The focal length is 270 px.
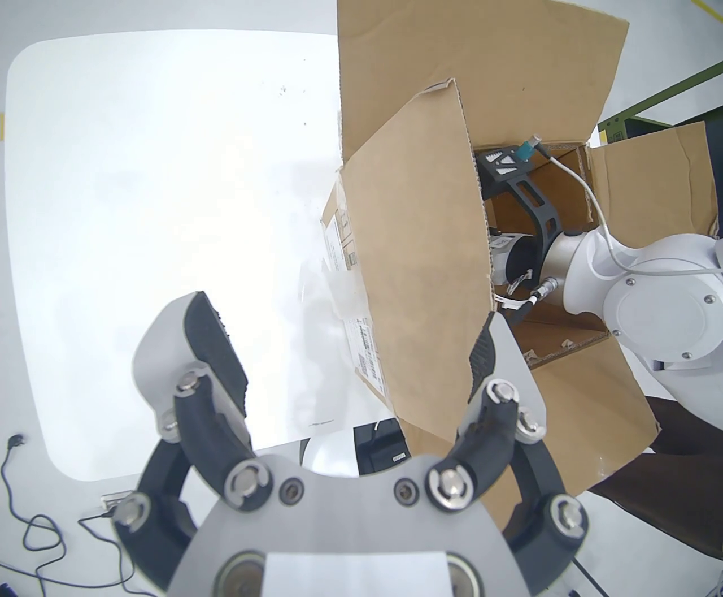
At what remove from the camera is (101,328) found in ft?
1.09

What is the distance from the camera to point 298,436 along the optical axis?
39.6cm

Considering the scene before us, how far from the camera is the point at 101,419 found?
1.092 feet

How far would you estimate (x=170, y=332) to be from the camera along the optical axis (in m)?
0.09

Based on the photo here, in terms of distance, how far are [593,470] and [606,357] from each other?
141 millimetres

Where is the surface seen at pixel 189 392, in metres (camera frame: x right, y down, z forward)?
(-0.047, 0.026, 0.077)

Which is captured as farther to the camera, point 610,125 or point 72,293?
point 610,125

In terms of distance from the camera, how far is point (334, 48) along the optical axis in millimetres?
394

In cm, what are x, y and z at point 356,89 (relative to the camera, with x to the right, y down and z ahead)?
(0.3, -15.9, 19.5)

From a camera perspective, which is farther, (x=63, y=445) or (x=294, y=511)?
(x=63, y=445)

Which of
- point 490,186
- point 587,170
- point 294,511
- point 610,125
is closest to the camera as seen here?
point 294,511

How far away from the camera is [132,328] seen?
341mm

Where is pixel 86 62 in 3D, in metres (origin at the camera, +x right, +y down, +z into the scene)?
(-0.359, -0.324, 0.315)

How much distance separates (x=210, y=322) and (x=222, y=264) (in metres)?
0.30

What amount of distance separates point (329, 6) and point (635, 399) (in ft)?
2.45

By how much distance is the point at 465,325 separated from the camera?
0.15 m

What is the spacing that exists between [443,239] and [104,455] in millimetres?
485

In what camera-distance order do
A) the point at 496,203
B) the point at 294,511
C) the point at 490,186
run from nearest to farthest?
the point at 294,511 < the point at 490,186 < the point at 496,203

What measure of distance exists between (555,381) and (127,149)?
59.8 centimetres

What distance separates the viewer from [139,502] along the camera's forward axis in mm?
62

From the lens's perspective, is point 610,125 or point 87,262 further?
point 610,125

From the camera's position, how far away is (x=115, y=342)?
33.7 centimetres

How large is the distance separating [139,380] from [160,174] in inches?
14.83
